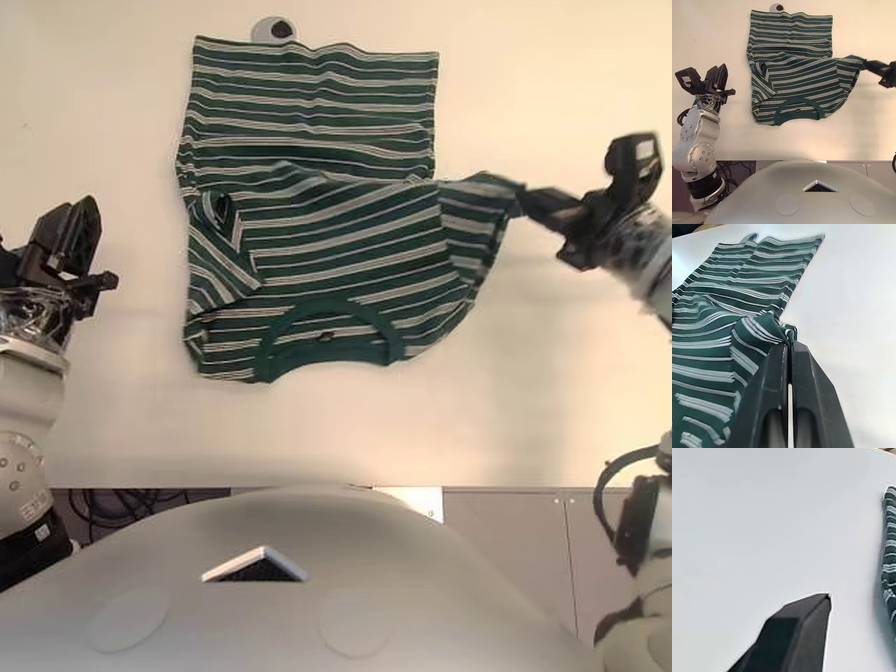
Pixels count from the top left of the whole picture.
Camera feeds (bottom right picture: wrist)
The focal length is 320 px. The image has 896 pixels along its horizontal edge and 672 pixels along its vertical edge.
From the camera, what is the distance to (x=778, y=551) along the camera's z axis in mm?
261

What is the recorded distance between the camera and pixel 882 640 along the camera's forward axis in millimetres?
211

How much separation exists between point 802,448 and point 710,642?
0.280m

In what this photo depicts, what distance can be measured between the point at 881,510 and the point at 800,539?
112 millimetres

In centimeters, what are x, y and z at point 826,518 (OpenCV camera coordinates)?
(4.0, -3.9, 30.5)

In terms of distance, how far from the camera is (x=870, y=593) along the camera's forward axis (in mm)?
243

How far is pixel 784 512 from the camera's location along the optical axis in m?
0.300

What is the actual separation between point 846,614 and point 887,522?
131 millimetres

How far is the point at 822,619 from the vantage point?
88 mm

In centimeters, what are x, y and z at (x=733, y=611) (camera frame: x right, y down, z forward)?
(-3.0, 3.2, 21.3)

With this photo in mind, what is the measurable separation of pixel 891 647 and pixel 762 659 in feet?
0.536

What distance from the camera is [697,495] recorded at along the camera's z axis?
293mm

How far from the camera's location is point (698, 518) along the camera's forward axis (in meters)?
0.273

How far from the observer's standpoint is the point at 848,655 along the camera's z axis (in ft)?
0.654

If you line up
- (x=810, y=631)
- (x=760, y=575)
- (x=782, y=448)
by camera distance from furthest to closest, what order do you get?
(x=782, y=448), (x=760, y=575), (x=810, y=631)

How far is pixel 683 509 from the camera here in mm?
277

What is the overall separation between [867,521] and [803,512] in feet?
0.213

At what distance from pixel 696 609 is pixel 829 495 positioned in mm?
185

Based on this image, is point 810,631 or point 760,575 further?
point 760,575

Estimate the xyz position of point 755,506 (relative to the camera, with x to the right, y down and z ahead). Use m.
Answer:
(-0.024, -0.047, 0.298)

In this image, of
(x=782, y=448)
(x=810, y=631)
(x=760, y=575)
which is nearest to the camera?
(x=810, y=631)

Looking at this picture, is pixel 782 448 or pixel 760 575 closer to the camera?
pixel 760 575
